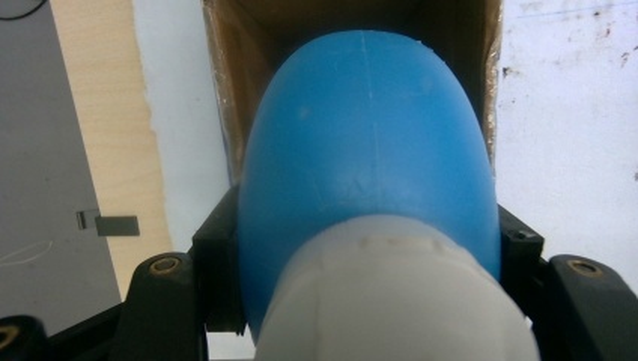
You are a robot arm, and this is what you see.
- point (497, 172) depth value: 28 centimetres
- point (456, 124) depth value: 8 centimetres
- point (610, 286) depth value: 6 centimetres
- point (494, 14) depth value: 11 centimetres
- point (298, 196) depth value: 7 centimetres
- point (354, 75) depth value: 7 centimetres
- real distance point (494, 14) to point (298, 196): 9 centimetres
